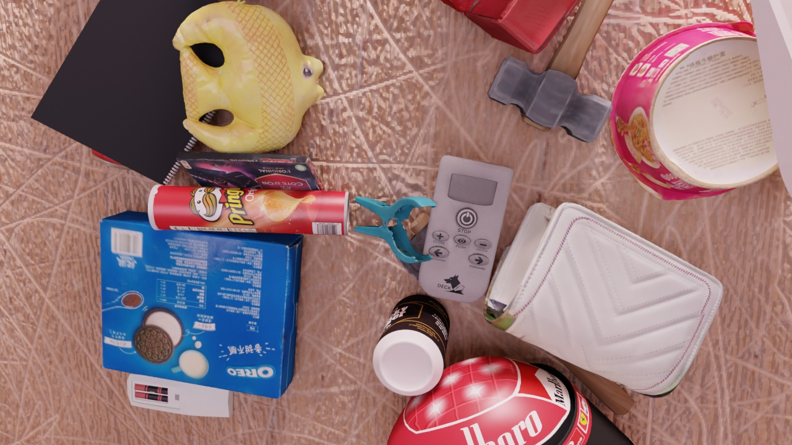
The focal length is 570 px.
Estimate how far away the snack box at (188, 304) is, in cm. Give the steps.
Opposite edges: (101, 301), (298, 301)
Actual size across the view ≈ 24.1 cm
Apparent size = 298 - 101 = 197 px
Distance from the camera = focal length · actual size / apparent size = 570 · 24.1 / 197 = 69.7 cm
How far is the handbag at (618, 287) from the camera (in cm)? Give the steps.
Opposite edges: (505, 250), (699, 347)
Actual size across the view ≈ 22.1 cm
Apparent size = √((699 - 505)² + (347 - 250)²) = 217 px
Distance from the camera = focal length · actual size / apparent size = 570 · 22.1 / 217 = 58.1 cm
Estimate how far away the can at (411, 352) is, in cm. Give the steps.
Opposite edges: (411, 295), (411, 396)
Actual size across the view ≈ 11.1 cm
Apparent size = 396 - 295 = 101 px
Distance from the camera = focal length · actual size / apparent size = 570 · 11.1 / 101 = 62.6 cm
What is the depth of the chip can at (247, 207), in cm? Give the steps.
Opposite edges: (147, 207), (348, 213)
Actual size across the view ≈ 22.7 cm
Apparent size = √((348 - 147)² + (213 - 207)²) = 201 px
Distance from the camera = focal length · actual size / apparent size = 570 · 22.7 / 201 = 64.4 cm
